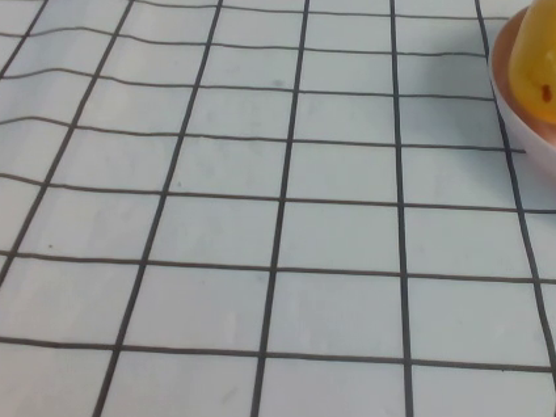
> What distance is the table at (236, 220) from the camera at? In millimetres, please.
304 millimetres
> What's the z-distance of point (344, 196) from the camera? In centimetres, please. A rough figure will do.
31 centimetres
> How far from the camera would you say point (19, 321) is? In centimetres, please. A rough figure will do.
27 centimetres
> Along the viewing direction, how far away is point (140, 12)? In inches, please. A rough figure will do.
17 inches
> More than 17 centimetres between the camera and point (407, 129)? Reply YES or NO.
YES
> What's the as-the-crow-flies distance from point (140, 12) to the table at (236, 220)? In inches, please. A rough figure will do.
7 inches
